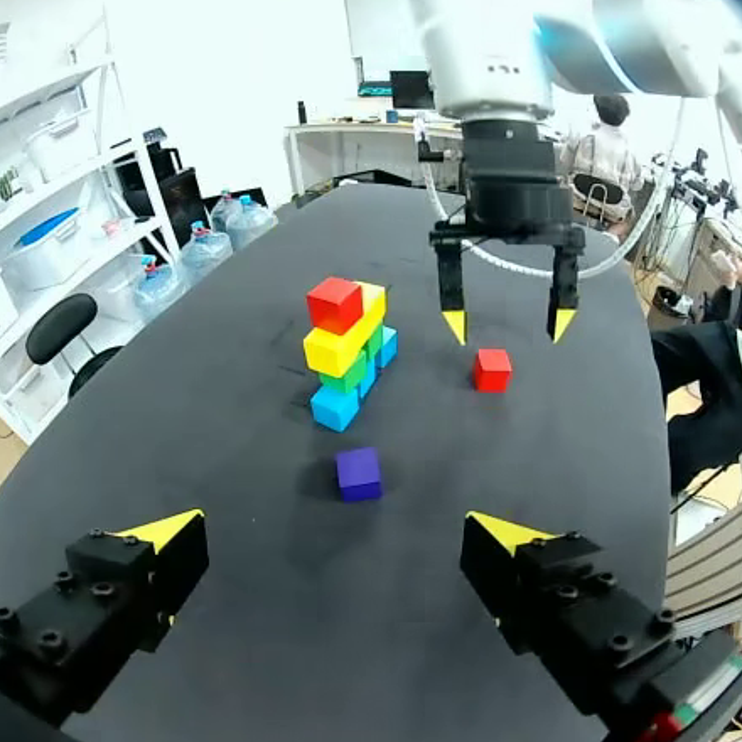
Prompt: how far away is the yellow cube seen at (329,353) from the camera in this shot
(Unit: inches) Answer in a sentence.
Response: Its depth is about 10.4 inches.

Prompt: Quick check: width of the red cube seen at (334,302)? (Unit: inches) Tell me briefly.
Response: About 1.6 inches across.

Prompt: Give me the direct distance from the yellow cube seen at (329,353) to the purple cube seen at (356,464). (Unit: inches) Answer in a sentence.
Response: They're about 3.4 inches apart.

